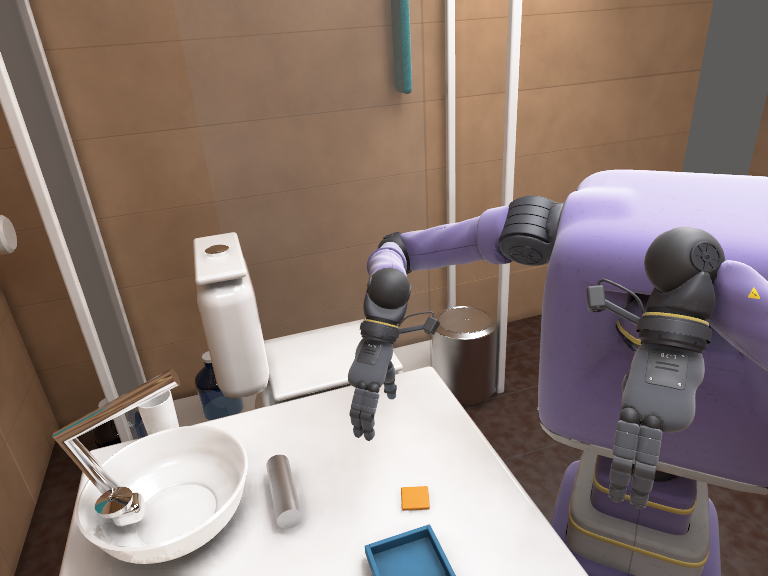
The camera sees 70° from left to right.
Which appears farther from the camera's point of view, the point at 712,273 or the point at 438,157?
the point at 438,157

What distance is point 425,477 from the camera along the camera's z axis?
3.382 ft

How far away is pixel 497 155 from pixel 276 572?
2.11 metres

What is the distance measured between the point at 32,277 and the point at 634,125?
2.79 metres

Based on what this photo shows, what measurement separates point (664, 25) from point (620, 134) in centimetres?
50.9

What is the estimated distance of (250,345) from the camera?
1590 mm

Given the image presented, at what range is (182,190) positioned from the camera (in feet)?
7.09

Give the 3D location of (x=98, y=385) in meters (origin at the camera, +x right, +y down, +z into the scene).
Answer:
(-1.244, 0.425, 2.379)

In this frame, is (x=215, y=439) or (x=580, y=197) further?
(x=215, y=439)

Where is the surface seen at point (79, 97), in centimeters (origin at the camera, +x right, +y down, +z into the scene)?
(-107.3, -67.2, 192.5)

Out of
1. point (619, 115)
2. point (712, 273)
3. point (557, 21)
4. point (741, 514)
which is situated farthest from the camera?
point (619, 115)

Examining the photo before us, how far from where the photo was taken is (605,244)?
797 millimetres

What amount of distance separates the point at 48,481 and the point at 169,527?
59.93 inches

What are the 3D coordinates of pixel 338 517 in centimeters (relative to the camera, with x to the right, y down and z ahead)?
(-8.0, 40.4, 96.0)

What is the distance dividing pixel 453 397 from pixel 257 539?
20.43 inches

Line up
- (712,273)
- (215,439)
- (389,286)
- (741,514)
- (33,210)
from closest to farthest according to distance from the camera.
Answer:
(712,273) → (389,286) → (215,439) → (741,514) → (33,210)

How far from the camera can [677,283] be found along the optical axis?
0.53m

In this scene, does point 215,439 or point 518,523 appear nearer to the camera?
point 518,523

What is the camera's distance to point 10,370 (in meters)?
2.03

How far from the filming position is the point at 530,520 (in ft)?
3.05

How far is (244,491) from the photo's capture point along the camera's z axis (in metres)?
1.03

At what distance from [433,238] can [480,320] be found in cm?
129.5

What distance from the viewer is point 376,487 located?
101.6 cm
